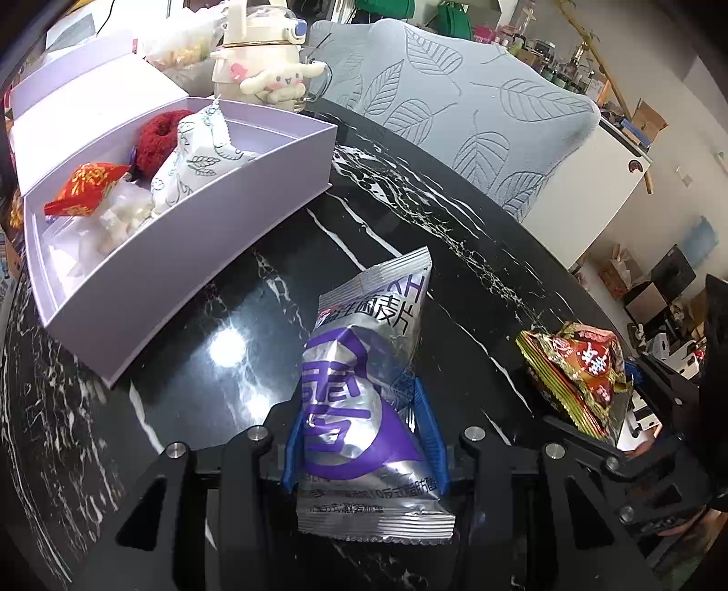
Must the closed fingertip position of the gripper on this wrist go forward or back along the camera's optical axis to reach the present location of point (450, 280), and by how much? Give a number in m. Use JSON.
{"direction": "forward", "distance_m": 0.056}

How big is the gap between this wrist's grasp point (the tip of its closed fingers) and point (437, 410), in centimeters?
4.3

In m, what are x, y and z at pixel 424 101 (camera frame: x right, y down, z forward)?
(0.104, -0.348, 0.368)

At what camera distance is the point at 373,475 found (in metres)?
0.072

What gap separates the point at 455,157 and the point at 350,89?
26.9cm

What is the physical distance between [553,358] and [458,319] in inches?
2.57

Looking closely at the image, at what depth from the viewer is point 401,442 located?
0.078 m

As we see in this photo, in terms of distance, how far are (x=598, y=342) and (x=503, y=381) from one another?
6.8 cm

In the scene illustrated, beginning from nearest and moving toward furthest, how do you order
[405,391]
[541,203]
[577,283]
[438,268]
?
1. [405,391]
2. [438,268]
3. [577,283]
4. [541,203]

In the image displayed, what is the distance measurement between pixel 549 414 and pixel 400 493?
133 millimetres

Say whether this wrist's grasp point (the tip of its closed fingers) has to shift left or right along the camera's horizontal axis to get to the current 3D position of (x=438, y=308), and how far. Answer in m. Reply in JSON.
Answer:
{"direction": "right", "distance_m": 0.048}

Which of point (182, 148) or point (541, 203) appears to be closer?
point (182, 148)

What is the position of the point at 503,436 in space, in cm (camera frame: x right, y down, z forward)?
(7.8, 7.1, 12.9)

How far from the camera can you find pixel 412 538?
0.200ft

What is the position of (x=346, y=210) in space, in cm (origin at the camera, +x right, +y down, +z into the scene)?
(-1.2, -7.5, 20.7)

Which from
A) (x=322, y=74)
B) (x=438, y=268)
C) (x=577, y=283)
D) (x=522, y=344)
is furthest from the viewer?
(x=322, y=74)

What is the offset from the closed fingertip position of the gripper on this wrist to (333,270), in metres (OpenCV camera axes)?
(-0.018, -0.058, 0.040)

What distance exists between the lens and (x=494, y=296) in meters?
0.188

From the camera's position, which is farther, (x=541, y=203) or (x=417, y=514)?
(x=541, y=203)

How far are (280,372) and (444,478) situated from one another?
9.0 centimetres

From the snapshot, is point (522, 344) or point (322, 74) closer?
point (522, 344)

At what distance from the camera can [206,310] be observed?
0.450 feet

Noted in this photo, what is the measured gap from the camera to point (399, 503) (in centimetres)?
6.7

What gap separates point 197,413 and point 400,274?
0.368 ft

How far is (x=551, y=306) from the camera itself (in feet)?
0.654

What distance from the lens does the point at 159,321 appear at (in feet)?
0.397

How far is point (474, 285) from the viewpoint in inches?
7.45
